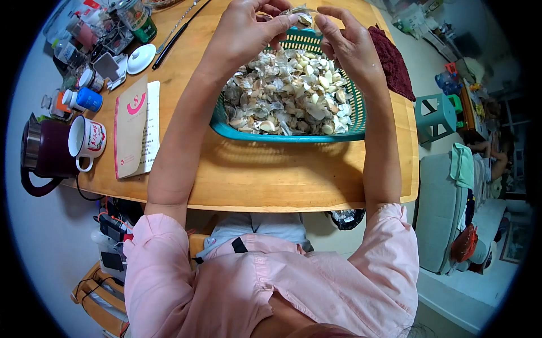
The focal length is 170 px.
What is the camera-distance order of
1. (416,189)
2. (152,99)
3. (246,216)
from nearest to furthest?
(152,99)
(416,189)
(246,216)

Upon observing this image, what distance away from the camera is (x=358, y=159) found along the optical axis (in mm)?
347

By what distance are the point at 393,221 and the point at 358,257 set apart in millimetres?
86

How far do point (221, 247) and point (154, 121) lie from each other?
35.9 cm

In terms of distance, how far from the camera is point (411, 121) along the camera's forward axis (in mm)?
375

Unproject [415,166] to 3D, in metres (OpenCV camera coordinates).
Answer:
(0.409, 0.007, 0.372)

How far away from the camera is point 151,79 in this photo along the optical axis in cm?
29.8

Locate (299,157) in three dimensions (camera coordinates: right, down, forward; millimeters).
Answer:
(54, -14, 335)

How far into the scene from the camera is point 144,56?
0.277 m

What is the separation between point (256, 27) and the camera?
131mm

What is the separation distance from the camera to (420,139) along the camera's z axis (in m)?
1.170

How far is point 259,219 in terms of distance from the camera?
488 millimetres

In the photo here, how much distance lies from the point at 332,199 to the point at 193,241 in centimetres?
55.6

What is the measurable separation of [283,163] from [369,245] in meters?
0.222

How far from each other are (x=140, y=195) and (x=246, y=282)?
26.8 cm

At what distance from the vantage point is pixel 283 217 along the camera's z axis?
486 mm

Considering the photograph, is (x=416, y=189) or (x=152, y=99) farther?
(x=416, y=189)

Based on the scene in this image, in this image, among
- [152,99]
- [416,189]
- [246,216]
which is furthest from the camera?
[246,216]

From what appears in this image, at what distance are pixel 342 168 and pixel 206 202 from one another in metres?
0.284

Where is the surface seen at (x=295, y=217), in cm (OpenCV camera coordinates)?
(6.9, 15.7, 49.9)

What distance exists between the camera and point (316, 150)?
13.40 inches

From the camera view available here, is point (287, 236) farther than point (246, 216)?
No
